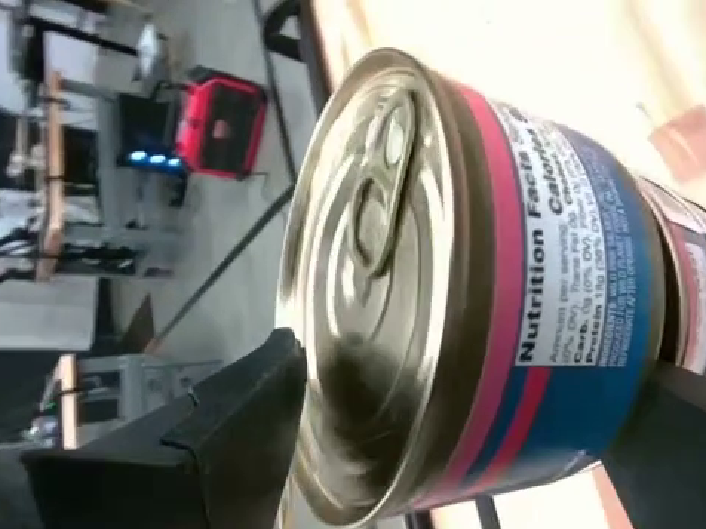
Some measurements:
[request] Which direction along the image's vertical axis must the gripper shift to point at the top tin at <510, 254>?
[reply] up
